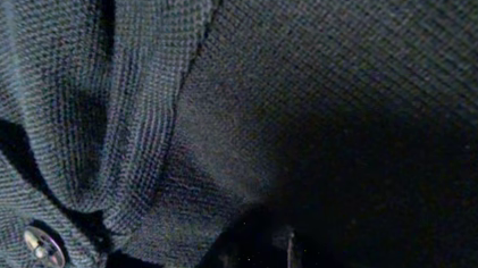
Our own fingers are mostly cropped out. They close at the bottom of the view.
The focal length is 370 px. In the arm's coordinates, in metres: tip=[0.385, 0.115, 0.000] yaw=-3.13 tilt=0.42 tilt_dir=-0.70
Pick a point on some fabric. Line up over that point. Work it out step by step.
Fabric: at (362, 76)
Spot straight below the gripper: (266, 261)
Offset right in the image ≈ 0.024 m
Offset up in the image ≈ 0.048 m
Image right, in the arm's axes = (cos(yaw), sin(yaw)) = (cos(-3.13), sin(-3.13)) = (-1.000, -0.012)
Image up, in the arm's axes = (-sin(yaw), cos(yaw)) = (0.012, -1.000)
Move = offset right × image right + offset up × image up = 0.024 × (-1.000, -0.012) + 0.048 × (0.012, -1.000) = (-0.023, -0.048) m
New position = tip + move = (0.385, 0.115) + (-0.023, -0.048) = (0.362, 0.067) m
Length of the move = √((-0.023)² + (-0.048)²) = 0.053 m
Lined up to begin with (within 0.02 m)? 0.053 ≥ 0.02, so no
